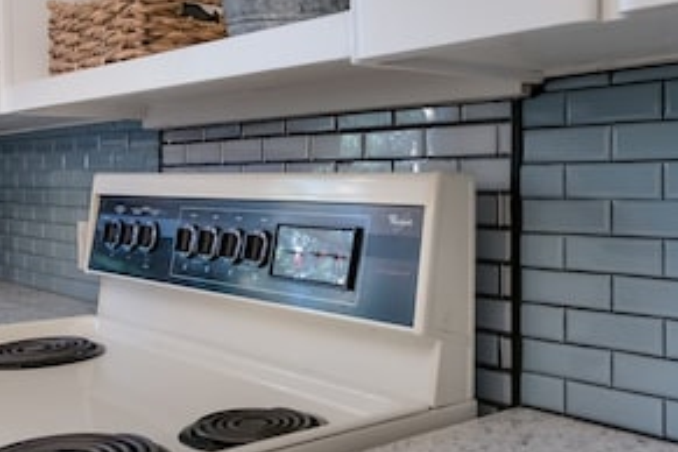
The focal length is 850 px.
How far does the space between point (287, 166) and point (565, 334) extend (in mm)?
646

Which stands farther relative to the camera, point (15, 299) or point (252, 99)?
point (15, 299)

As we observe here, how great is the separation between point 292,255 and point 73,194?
50.3 inches

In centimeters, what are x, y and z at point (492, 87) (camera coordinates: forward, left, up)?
(113, -21, 19)

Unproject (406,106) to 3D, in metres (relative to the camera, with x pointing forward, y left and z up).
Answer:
(1.28, -0.10, 0.18)

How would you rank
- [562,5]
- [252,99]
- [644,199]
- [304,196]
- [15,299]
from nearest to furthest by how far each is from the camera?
[562,5] → [644,199] → [304,196] → [252,99] → [15,299]

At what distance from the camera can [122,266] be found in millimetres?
1659

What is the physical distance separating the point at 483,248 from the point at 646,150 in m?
0.29

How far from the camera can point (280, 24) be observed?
3.75 ft

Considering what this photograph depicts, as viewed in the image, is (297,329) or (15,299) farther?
(15,299)

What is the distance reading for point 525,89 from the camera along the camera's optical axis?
3.61ft

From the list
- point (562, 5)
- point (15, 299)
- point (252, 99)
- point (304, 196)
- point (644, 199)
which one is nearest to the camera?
point (562, 5)

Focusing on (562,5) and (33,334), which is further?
(33,334)

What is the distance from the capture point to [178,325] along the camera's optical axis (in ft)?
5.07

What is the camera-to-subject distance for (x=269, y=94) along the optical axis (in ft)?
4.97

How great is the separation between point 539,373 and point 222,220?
57cm

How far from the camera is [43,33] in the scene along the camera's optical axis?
71.6 inches

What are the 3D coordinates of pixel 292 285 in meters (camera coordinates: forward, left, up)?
(1.24, 0.06, -0.09)

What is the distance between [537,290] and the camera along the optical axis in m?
1.14

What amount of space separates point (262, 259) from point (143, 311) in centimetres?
45

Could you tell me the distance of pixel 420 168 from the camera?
128 cm

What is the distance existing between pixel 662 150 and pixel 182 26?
2.66ft

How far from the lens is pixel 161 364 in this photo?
1485 mm
